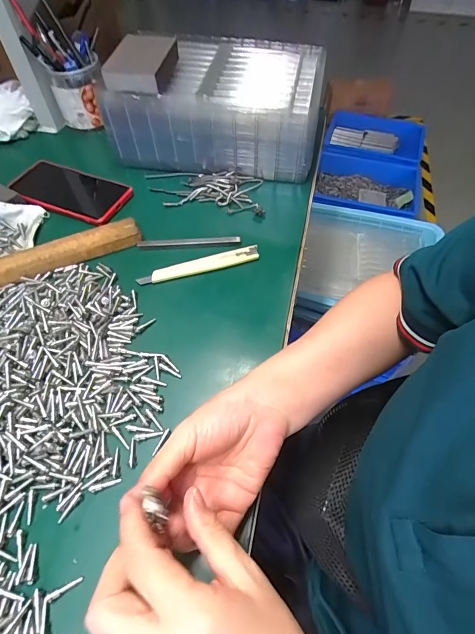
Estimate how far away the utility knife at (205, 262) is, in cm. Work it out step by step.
Opposite edges: (136, 282), (258, 251)
Real size across the line of sight ≈ 14.6 cm
Apparent size = √((258 − 136)² + (282 − 251)²) = 126 px
Focal length ≈ 360 px
Distance from the camera = focal length × real size ÷ apparent size = 360 × 14.6 ÷ 126 = 41.7 cm
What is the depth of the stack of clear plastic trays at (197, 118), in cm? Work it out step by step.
Opposite edges: (98, 92), (319, 114)
Real size across the line of sight ≈ 32.0 cm
Apparent size = √((319 − 98)² + (114 − 92)²) = 222 px
Distance from the camera = focal length × real size ÷ apparent size = 360 × 32.0 ÷ 222 = 51.9 cm
